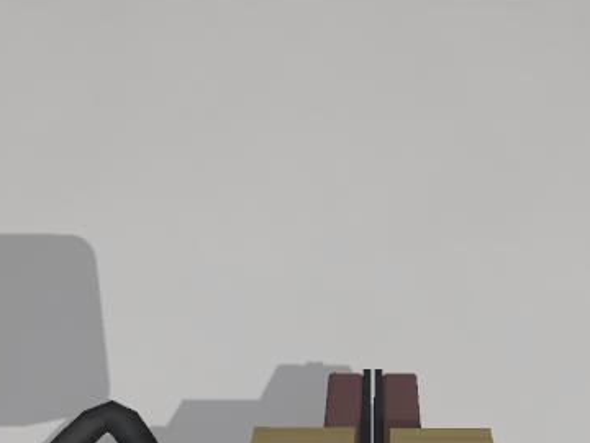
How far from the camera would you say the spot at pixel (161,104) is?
Approx. 21.4 centimeters.
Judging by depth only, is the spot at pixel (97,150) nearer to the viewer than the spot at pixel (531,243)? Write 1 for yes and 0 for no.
0
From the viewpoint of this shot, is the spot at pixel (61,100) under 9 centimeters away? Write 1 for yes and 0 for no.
0
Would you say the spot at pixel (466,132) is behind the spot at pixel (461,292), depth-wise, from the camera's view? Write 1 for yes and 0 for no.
1
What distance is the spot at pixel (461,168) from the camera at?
Approx. 19.3 centimeters.
